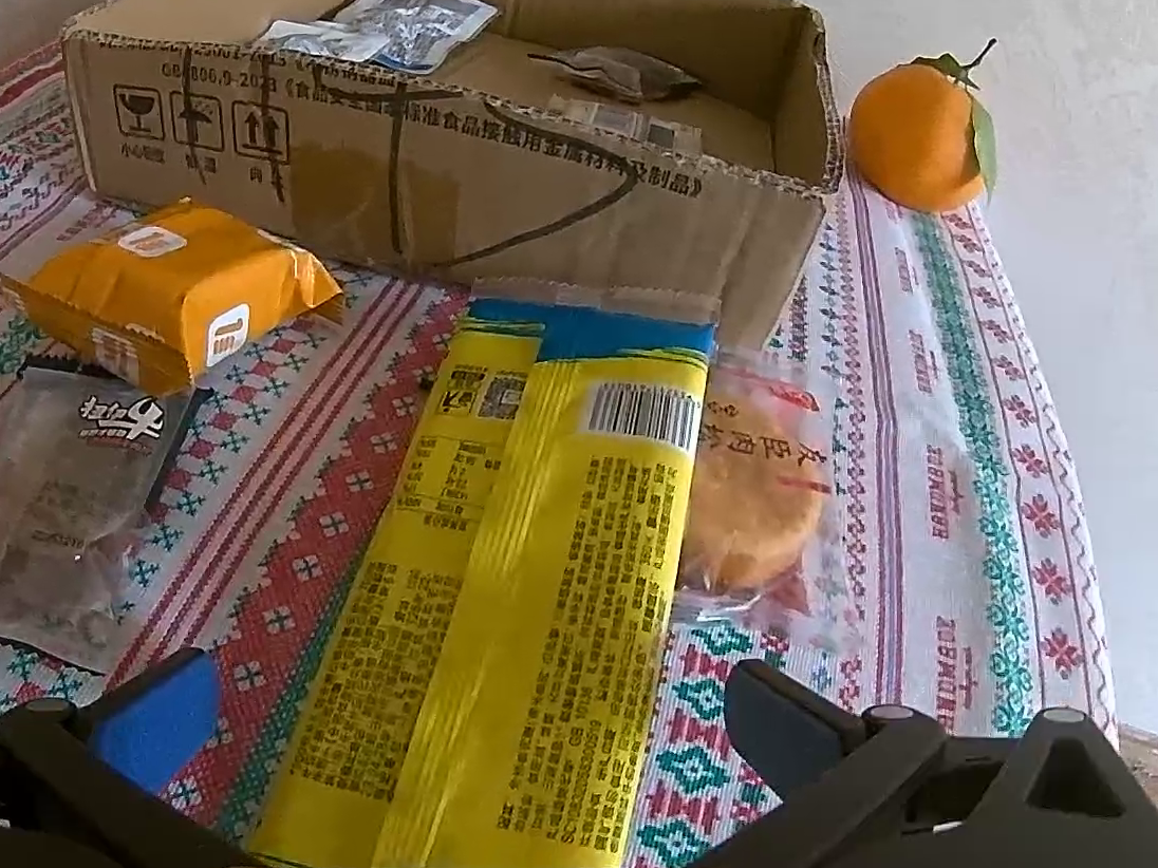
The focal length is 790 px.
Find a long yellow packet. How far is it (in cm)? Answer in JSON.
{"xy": [521, 767], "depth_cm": 12.9}
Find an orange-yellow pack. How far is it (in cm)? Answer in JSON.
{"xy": [169, 295], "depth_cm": 17.4}
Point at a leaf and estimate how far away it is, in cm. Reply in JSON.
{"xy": [978, 113], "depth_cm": 31.2}
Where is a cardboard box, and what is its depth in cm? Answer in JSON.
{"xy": [450, 170], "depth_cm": 20.6}
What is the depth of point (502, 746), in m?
0.132
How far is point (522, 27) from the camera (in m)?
0.387
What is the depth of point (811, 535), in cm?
20.3
